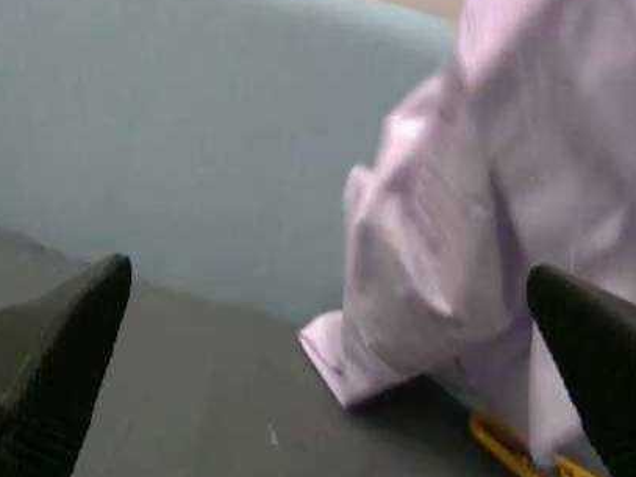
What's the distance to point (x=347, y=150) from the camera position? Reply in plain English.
From where the picture was taken, point (x=347, y=150) is about 72.0cm away.

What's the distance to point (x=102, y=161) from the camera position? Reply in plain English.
From where the picture was taken, point (x=102, y=161) is about 72.8cm away.

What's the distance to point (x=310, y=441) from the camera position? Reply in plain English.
From where the picture was taken, point (x=310, y=441) is about 53.4cm away.

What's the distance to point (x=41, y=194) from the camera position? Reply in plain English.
From where the picture was taken, point (x=41, y=194) is about 74.1cm away.

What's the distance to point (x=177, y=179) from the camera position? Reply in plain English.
From where the picture was taken, point (x=177, y=179) is about 73.2cm away.

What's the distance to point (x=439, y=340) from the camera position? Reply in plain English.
From where the picture was taken, point (x=439, y=340) is about 47.7cm away.

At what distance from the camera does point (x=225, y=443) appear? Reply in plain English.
Point (x=225, y=443) lies at roughly 50.1cm from the camera.

